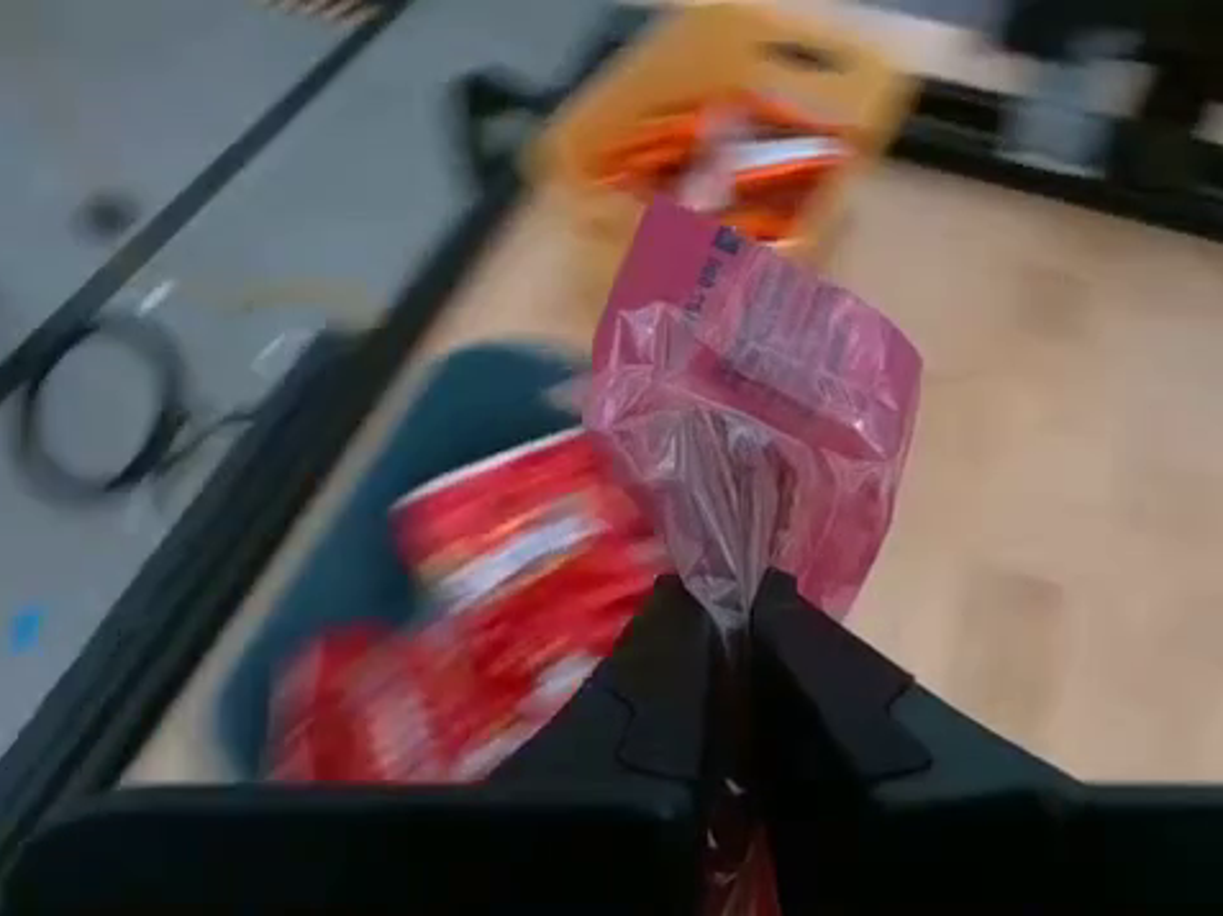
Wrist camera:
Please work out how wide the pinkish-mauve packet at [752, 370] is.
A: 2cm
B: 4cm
B: 4cm
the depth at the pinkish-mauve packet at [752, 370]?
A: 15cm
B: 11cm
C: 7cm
B: 11cm
